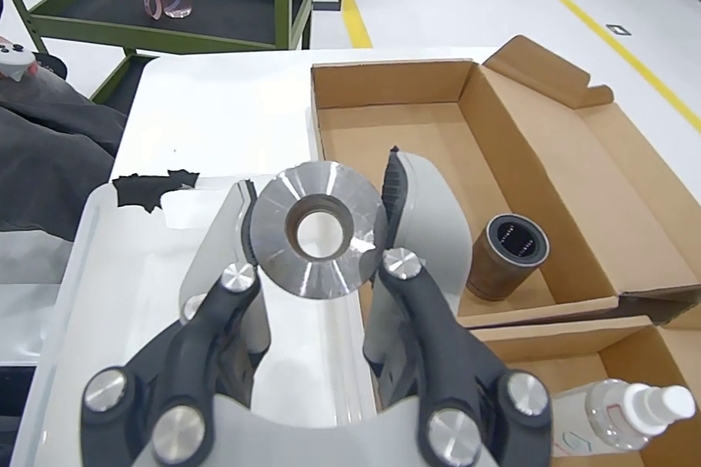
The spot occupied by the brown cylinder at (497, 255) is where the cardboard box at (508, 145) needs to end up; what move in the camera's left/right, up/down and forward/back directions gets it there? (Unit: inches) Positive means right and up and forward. -2.5, -4.0, -4.6
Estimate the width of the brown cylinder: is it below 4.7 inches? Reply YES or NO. YES
